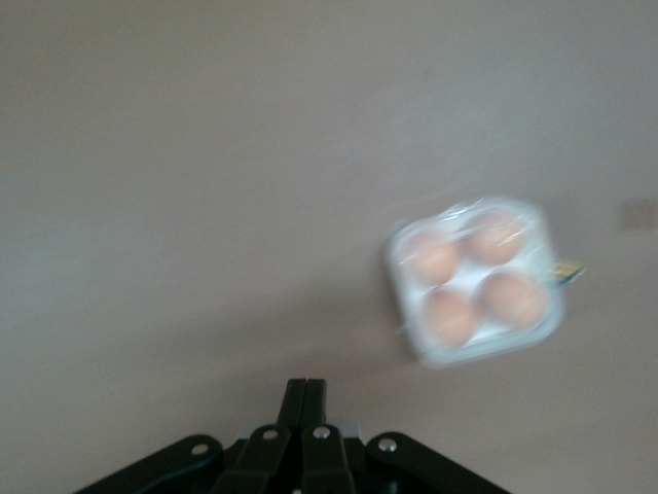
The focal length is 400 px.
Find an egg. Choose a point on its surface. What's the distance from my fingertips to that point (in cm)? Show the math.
Where the fingertips would meet: pixel (307, 402), depth ~ 16.4 cm
Egg: pixel (512, 297), depth ~ 27.4 cm
Ahead = object depth - fingertip depth = 27.4 - 16.4 = 11.0 cm
Right of the fingertips ~ 13.5 cm
Down from the fingertips ~ -3.0 cm
Total distance = sqrt(ahead**2 + right**2 + down**2) = sqrt(11.0**2 + 13.5**2 + (-3.0)**2) = 17.7 cm
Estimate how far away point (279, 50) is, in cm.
32.0
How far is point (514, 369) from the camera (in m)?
0.324
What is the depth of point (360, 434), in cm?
32.2
